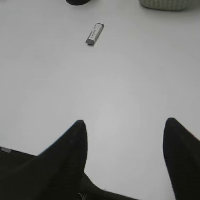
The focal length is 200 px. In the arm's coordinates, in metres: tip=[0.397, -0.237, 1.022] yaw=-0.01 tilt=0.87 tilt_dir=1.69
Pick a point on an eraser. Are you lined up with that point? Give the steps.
Eraser: pixel (94, 34)
Spot straight below the gripper: (144, 168)
Offset right in the picture ≈ -0.096 m
Offset up in the picture ≈ 0.277 m
Picture right, in the arm's axes = (cos(yaw), sin(yaw)) = (cos(-0.01), sin(-0.01)) = (1.000, -0.010)
Picture up, in the arm's axes = (-sin(yaw), cos(yaw)) = (0.010, 1.000)
Move = offset right × picture right + offset up × picture up = -0.096 × (1.000, -0.010) + 0.277 × (0.010, 1.000) = (-0.093, 0.278) m
New position = tip + move = (0.397, -0.237) + (-0.093, 0.278) = (0.304, 0.041) m
Length of the move = √((-0.093)² + 0.278²) = 0.293 m
Lined up (within 0.02 m)? 0.293 ≥ 0.02, so no
